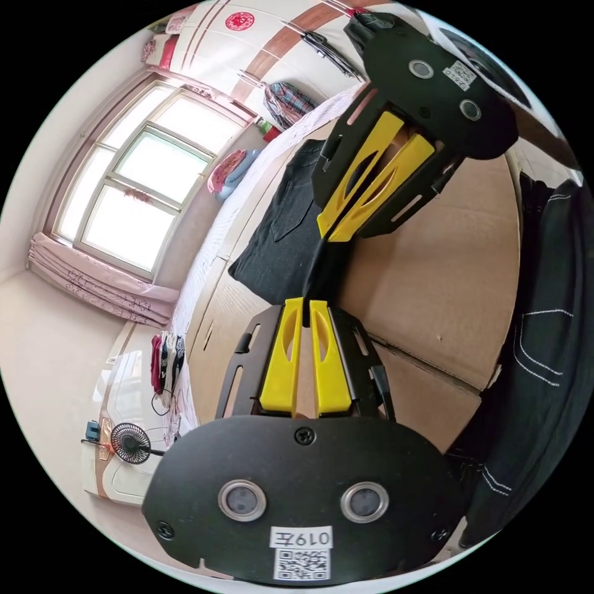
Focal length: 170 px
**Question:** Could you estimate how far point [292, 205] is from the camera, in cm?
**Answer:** approx. 38.7 centimetres

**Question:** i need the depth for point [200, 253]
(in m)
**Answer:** approx. 2.157 metres

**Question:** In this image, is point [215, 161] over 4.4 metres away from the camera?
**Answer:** no

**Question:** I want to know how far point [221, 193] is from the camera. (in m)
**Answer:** approx. 2.132 metres

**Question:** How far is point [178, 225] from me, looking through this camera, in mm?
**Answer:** approx. 2301 millimetres

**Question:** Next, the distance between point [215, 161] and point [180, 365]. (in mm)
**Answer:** approx. 3212 millimetres

